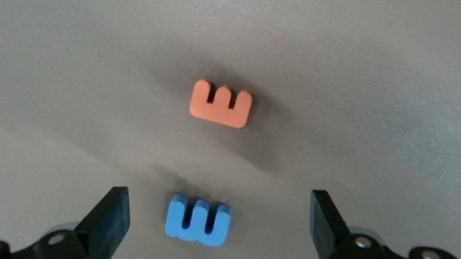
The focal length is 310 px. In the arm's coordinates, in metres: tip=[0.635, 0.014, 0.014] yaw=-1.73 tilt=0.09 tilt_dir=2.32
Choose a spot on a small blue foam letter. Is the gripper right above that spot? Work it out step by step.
Small blue foam letter: at (192, 229)
Where the gripper would land: (224, 187)
Error right in the picture ≈ -0.019 m
Error up in the picture ≈ -0.023 m
Picture right, in the arm's axes = (cos(yaw), sin(yaw)) = (cos(-1.73), sin(-1.73)) = (-0.159, -0.987)
Picture up, in the arm's axes = (-sin(yaw), cos(yaw)) = (0.987, -0.159)
Move = error right × picture right + error up × picture up = -0.019 × (-0.159, -0.987) + (-0.023) × (0.987, -0.159) = (-0.020, 0.022) m
New position = tip + move = (0.635, 0.014) + (-0.020, 0.022) = (0.615, 0.036) m
Length of the move = √((-0.020)² + 0.022²) = 0.030 m
Lined up (within 0.02 m)? 0.030 ≥ 0.02, so no
